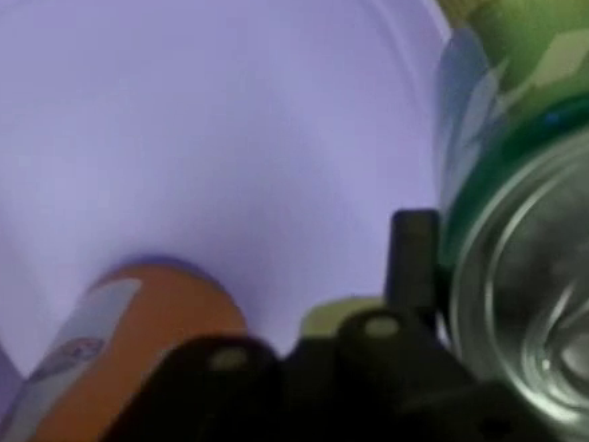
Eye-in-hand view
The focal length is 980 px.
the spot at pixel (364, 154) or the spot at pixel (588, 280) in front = The spot at pixel (588, 280).
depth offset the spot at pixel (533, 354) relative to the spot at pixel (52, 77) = -0.17 m.
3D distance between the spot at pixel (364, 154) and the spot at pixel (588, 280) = 0.18 m.
